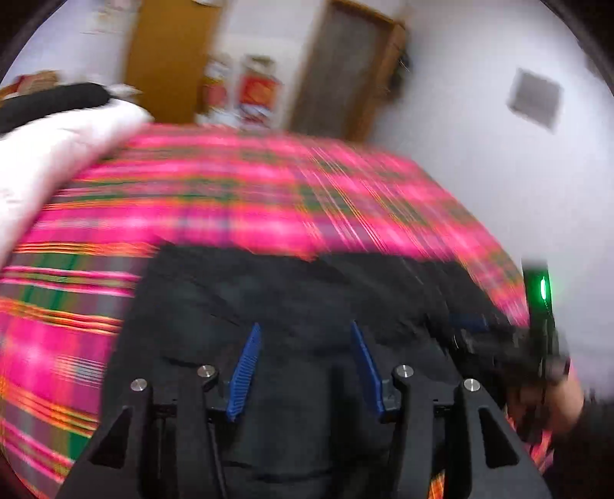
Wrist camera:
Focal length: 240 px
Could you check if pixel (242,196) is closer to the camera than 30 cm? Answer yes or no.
No

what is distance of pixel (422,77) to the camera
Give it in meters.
Pixel (422,77) has a depth from the camera of 1.463 m.

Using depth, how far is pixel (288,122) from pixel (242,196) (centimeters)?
The actual distance between pixel (288,122) and pixel (242,196) is close to 232.4 cm.

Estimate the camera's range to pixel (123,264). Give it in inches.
Pixel (123,264) is at a depth of 10.8 in.

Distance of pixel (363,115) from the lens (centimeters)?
Looking through the camera, pixel (363,115) is about 184.9 cm away.

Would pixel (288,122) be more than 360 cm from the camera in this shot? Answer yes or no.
No

